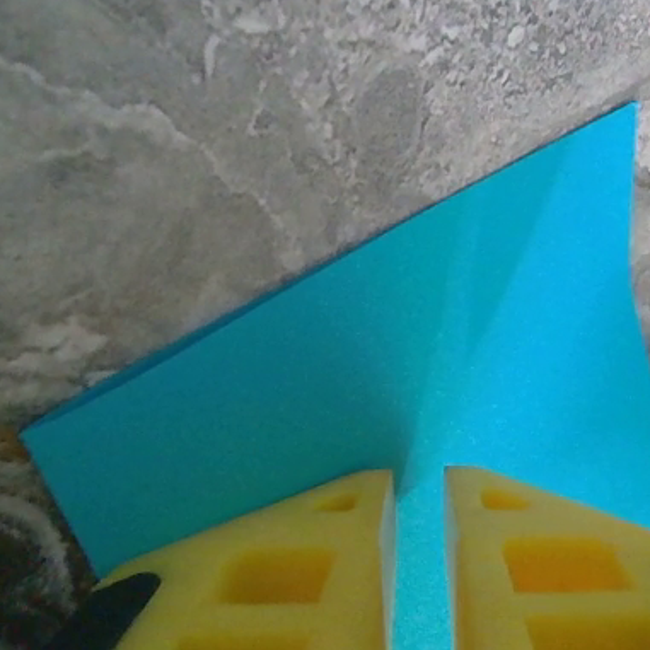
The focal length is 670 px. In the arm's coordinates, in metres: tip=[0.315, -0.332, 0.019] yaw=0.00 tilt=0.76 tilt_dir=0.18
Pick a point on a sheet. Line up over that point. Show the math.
Sheet: pixel (413, 336)
Spot straight below the gripper: (404, 497)
Offset right in the image ≈ 0.001 m
Offset up in the image ≈ 0.025 m
Image right, in the arm's axes = (cos(yaw), sin(yaw)) = (cos(0.00), sin(0.00)) = (1.000, 0.000)
Image up, in the arm's axes = (-sin(yaw), cos(yaw)) = (0.000, 1.000)
Move = offset right · image right + offset up · image up = 0.001 · (1.000, 0.000) + 0.025 · (0.000, 1.000) = (0.001, 0.025) m
Goal = tip + move = (0.315, -0.332) + (0.001, 0.025) = (0.316, -0.307) m
Distance to move = √(0.001² + 0.025²) = 0.025 m
Lined up before the move (within 0.02 m)? 0.025 ≥ 0.02, so no
